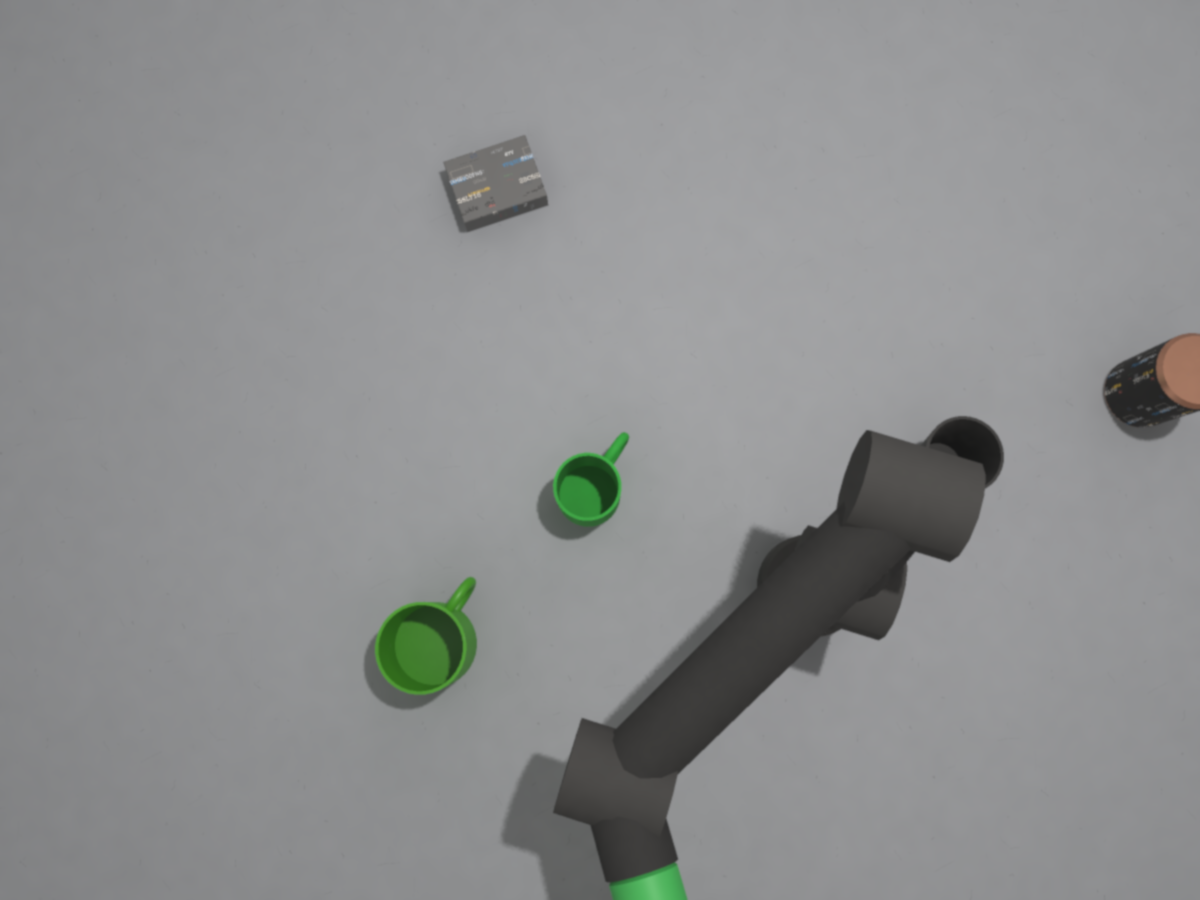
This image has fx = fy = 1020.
need distance the box near column 496, row 183 to the can near column 1157, row 383
Use inches.
Answer:
27.0 in
What is the depth value of the can near column 1157, row 383? Use inches.
Answer:
38.0 in
What is the distance between the camera and pixel column 894, row 899? Use inches.
Answer:
39.1 in
Say the depth of the box near column 496, row 183. Use inches.
Answer:
42.3 in
